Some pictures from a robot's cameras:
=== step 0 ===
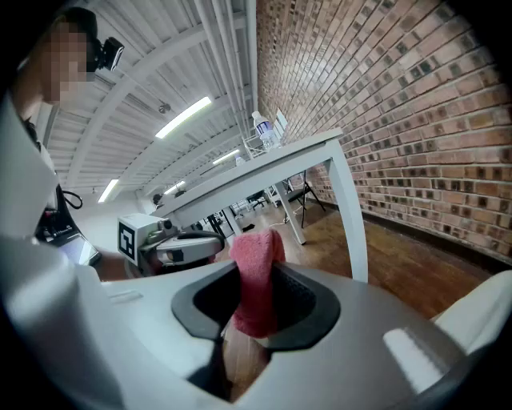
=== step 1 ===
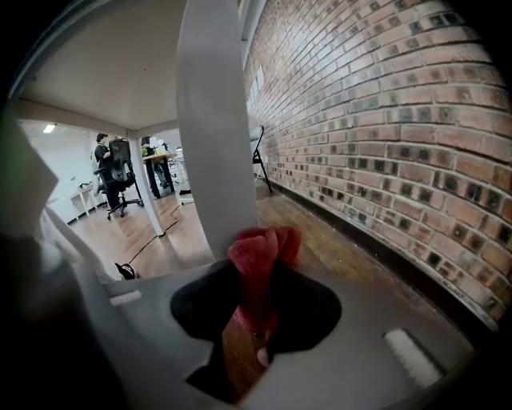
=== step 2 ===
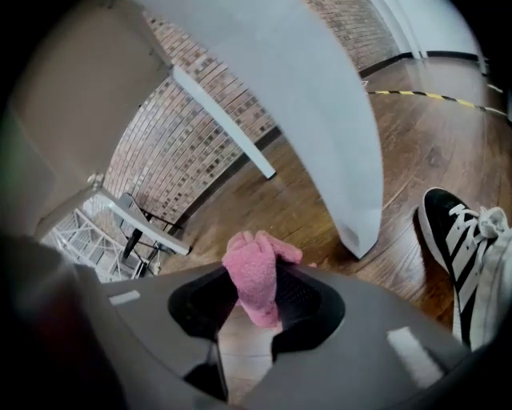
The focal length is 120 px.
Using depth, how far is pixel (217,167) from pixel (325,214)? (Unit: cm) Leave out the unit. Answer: 103.2
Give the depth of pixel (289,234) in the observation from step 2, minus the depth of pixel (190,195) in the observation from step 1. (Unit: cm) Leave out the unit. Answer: -148.9
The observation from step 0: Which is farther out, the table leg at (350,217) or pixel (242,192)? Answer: table leg at (350,217)
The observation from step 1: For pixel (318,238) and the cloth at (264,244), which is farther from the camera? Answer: pixel (318,238)
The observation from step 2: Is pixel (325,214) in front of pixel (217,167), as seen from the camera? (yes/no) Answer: yes
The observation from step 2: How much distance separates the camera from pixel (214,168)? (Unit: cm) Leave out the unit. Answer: 108.0
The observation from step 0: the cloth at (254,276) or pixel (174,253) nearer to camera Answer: cloth at (254,276)
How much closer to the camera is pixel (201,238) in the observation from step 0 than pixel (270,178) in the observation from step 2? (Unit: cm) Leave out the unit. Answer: 44.7
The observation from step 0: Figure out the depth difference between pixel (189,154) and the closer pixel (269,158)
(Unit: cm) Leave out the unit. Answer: 368.2
